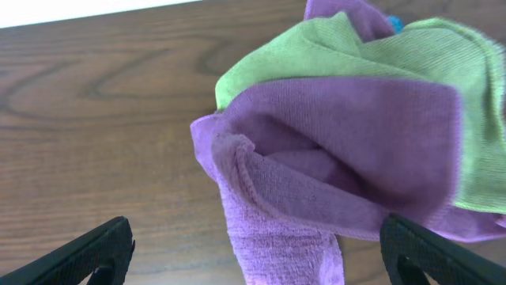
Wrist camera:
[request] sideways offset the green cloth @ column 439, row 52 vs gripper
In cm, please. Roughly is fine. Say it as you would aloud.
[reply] Right by fourteen centimetres.
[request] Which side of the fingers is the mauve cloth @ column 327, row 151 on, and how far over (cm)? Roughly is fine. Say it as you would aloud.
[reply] Right by six centimetres.
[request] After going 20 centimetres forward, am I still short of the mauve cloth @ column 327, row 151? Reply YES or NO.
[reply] NO.
